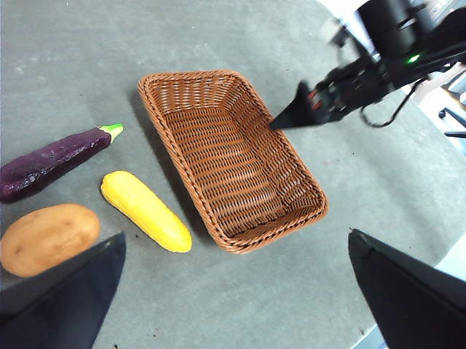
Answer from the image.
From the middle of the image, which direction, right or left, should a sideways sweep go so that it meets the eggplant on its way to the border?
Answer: Left.
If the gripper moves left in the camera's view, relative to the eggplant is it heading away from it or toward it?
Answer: Toward it.
